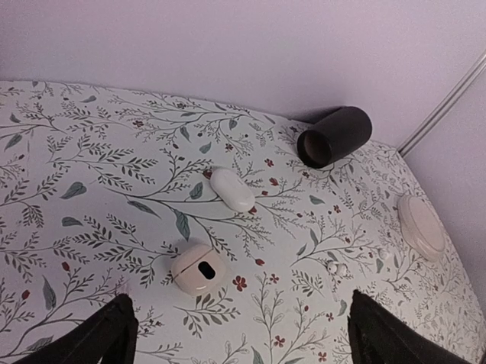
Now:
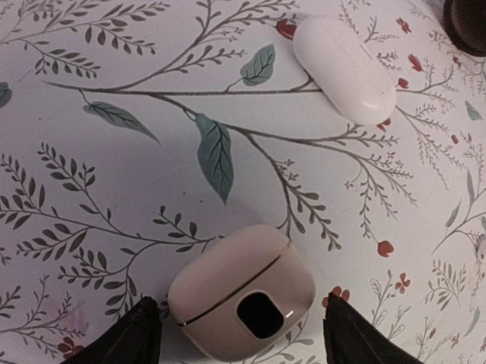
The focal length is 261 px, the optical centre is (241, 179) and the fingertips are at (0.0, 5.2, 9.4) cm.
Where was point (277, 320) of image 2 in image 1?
[212, 273]
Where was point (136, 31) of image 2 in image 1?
[145, 172]
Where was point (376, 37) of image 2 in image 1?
[251, 172]
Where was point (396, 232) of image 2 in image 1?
[265, 255]
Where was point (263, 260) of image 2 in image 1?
[205, 250]
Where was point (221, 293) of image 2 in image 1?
[192, 261]
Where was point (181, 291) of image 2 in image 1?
[175, 265]
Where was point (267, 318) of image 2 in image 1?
[209, 271]
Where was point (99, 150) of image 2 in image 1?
[136, 219]
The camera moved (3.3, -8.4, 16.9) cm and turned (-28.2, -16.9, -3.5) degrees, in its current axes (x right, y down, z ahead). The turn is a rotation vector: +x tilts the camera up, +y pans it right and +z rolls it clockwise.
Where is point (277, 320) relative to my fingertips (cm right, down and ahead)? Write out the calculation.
Same point in image 1: (212, 273)
Lens distortion: significant, but it mostly cancels in the depth
With the camera's turn undone = (212, 273) rotated by (28.2, 16.9, 3.5) degrees = (289, 140)
Parallax in y = 140 − 320 = -180 px
Pixels from centre = 140 − 179 = -39 px
Depth = (focal length × move down − pixels from centre × move ahead) / parallax = (261 × (-8.4) − (-39) × 16.9) / (-180) = (-2192.4 − (-659.1)) / (-180) = -1533.3 / (-180) = 8.5 cm
Right of the camera ≈ 1.3 cm
Down from the camera ≈ 5.2 cm
Offset = (right, down, depth) − fingertips = (1.3, 5.2, 8.5) − (0.0, 5.2, 9.4) = (1.3, 0.0, -0.9) cm
If I closed now, would that point be between the fingertips? yes
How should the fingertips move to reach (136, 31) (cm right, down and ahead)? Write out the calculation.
Same point in image 1: (145, 172)
Lens distortion: too large to triangulate
Depth ≈ 11.5 cm
Right of the camera ≈ -5.6 cm
Down from the camera ≈ -7.8 cm
Offset = (right, down, depth) − fingertips = (-5.6, -7.8, 11.5) − (0.0, 5.2, 9.4) = (-5.6, -13.0, 2.1) cm
If I closed now, would that point be between the fingertips? no
